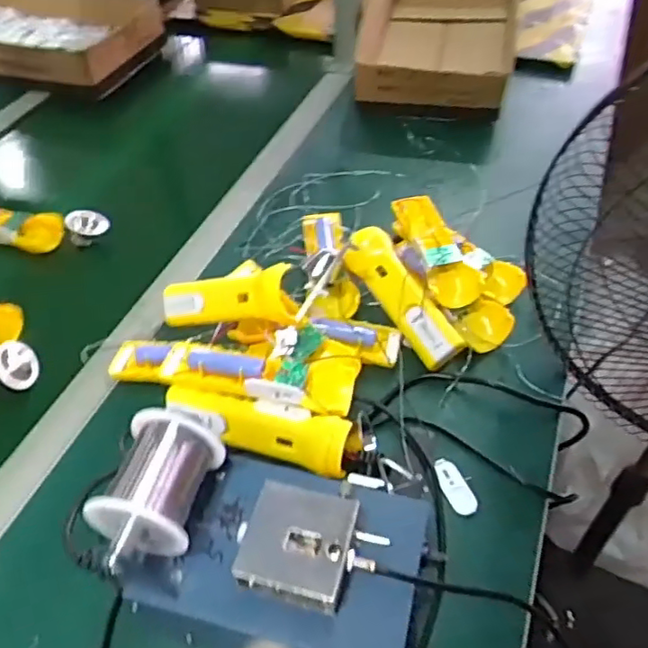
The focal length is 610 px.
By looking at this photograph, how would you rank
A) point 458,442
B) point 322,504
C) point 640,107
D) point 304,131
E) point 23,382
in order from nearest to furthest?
point 322,504 < point 640,107 < point 458,442 < point 23,382 < point 304,131

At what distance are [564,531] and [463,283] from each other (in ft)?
2.079

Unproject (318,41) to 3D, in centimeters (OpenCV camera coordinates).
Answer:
(-1.0, -46.6, 101.3)

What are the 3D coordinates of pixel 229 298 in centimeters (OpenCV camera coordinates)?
(-8.8, -2.4, 56.8)

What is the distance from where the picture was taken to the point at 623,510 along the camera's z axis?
0.889 m

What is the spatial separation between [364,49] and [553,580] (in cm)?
96.7

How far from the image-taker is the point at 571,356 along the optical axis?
548 millimetres

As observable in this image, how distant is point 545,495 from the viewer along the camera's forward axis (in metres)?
0.489

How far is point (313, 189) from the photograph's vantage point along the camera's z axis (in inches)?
30.41

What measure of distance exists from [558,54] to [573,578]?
2.824 feet

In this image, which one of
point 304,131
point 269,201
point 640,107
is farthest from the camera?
point 304,131

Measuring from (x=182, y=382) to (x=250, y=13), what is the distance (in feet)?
2.806

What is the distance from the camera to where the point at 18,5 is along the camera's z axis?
1.121 meters

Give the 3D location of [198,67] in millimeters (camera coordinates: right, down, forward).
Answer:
(-241, -492, 1174)

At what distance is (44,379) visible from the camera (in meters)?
0.615

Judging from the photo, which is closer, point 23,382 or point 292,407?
point 292,407

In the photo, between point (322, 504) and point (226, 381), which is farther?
point (226, 381)

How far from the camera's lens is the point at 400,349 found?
581 mm

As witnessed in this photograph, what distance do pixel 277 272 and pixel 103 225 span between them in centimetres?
31.4

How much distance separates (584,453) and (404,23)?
773 millimetres

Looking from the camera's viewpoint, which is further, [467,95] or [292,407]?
[467,95]

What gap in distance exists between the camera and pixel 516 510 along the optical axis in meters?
0.490

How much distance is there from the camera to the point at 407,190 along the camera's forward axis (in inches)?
30.32
